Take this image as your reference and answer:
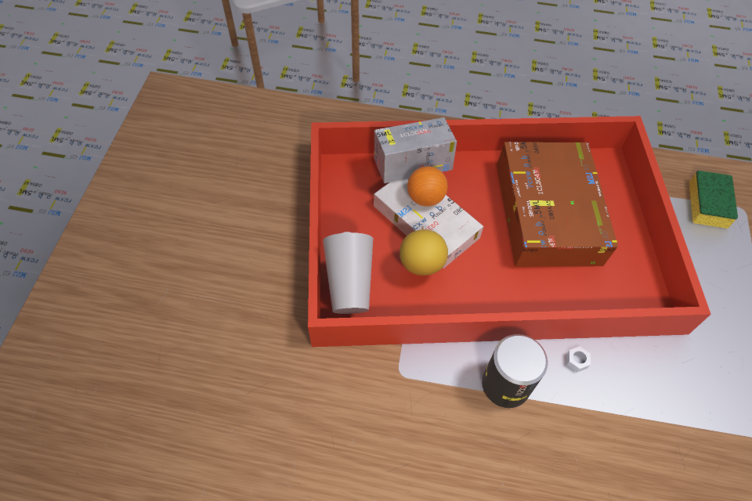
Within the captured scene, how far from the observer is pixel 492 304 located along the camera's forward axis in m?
1.010

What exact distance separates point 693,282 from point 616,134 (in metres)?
0.336

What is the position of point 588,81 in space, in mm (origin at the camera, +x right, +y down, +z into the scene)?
(848, -676, 2478)

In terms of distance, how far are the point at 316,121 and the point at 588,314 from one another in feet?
2.059

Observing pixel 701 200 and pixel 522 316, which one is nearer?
pixel 522 316

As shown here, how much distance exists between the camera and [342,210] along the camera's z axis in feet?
3.621

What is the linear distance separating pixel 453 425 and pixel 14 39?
2.552m

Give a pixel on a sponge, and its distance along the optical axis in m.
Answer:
(713,199), 1.089 m

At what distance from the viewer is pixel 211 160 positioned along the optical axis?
1163mm

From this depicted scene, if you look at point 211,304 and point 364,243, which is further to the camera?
point 211,304

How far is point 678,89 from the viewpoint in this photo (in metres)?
2.461

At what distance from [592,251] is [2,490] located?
0.937m

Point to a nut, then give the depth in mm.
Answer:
[582,355], 961 mm

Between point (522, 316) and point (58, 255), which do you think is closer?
point (522, 316)

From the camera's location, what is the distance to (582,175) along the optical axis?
3.510 feet

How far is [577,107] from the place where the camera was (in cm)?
240.2

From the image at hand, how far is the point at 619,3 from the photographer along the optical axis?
2.733 m

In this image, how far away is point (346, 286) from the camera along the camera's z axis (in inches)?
35.99

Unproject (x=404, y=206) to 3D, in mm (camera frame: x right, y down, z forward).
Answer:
(49, -76, 1063)
